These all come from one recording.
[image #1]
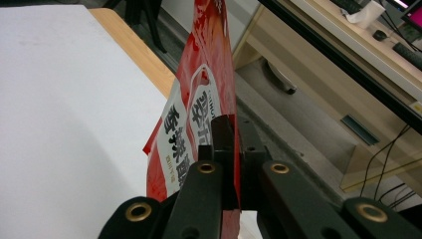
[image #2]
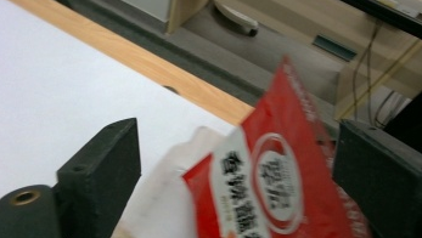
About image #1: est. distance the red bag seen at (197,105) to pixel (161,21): 187.2 cm
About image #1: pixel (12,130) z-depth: 34.0 cm
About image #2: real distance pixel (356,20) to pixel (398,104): 53.8 cm
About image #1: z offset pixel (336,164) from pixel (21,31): 107.6 cm
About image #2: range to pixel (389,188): 6.9 cm
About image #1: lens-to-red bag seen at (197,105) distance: 15.0 cm
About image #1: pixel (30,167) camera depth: 31.9 cm
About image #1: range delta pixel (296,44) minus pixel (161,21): -55.0 cm
